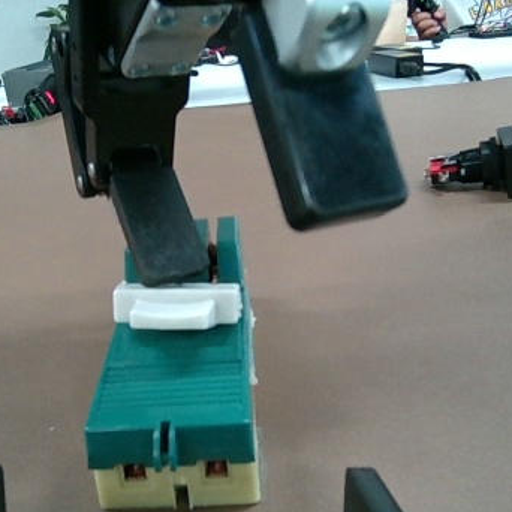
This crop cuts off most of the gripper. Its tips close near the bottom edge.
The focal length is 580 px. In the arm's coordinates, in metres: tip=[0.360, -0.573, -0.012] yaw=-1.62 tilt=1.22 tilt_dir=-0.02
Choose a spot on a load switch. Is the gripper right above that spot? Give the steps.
Load switch: pixel (174, 391)
Spot straight below the gripper: (176, 501)
Offset right in the picture ≈ 0.004 m
Offset up in the picture ≈ 0.007 m
Picture right, in the arm's axes = (cos(yaw), sin(yaw)) = (cos(-1.62), sin(-1.62)) = (-0.049, -0.999)
Picture up, in the arm's axes = (-sin(yaw), cos(yaw)) = (0.999, -0.049)
Move = offset right × picture right + offset up × picture up = 0.004 × (-0.049, -0.999) + 0.007 × (0.999, -0.049) = (0.007, -0.004) m
Goal = tip + move = (0.360, -0.573) + (0.007, -0.004) = (0.367, -0.577) m
Length of the move = √(0.007² + (-0.004)²) = 0.008 m
Lined up (within 0.02 m)? 0.008 < 0.02, so yes
